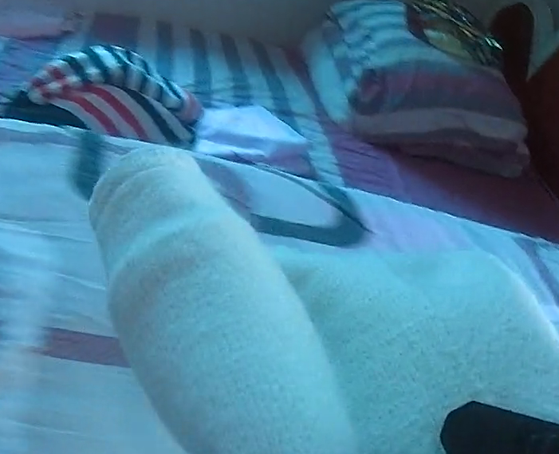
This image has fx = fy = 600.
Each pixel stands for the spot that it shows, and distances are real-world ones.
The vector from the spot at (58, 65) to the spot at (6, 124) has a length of 54cm.
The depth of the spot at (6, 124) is 49cm.
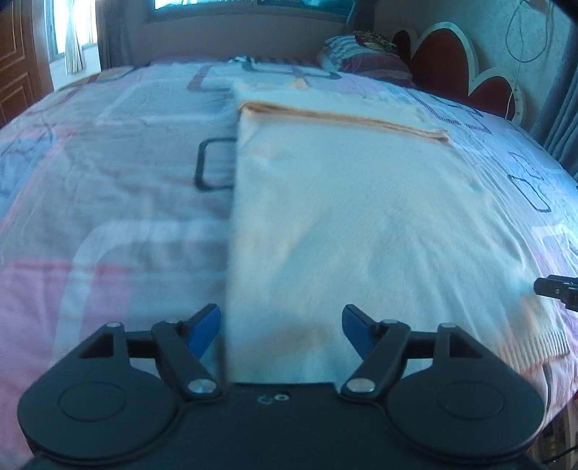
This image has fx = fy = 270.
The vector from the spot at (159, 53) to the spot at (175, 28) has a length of 23cm.
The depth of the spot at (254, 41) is 162cm.
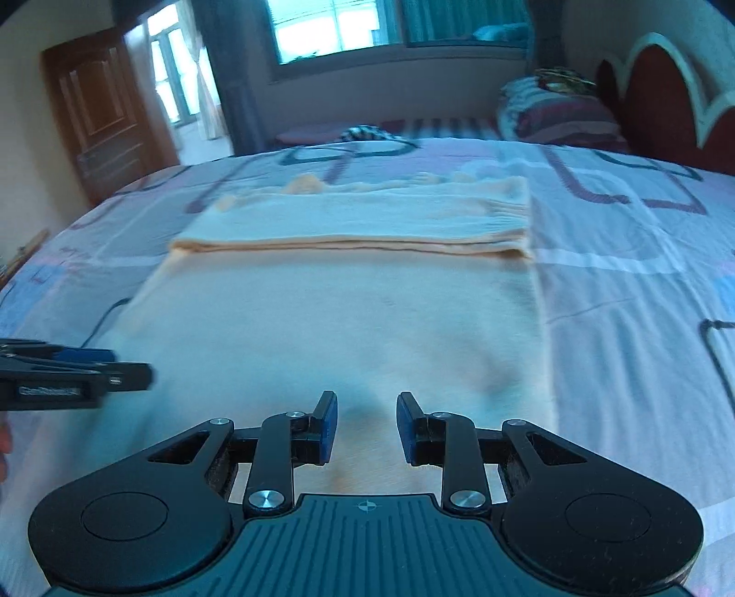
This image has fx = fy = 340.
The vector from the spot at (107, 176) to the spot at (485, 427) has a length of 276cm.
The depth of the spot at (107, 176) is 180cm.
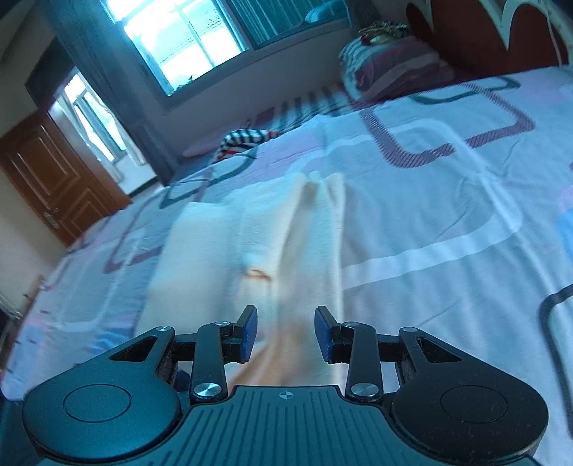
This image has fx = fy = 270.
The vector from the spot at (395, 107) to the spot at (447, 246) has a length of 32cm.
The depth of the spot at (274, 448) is 4cm.
